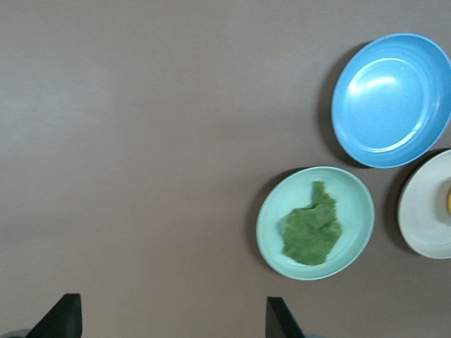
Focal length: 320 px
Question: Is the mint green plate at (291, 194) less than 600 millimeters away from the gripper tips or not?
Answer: Yes

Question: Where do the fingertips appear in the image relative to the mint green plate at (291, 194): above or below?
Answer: Below

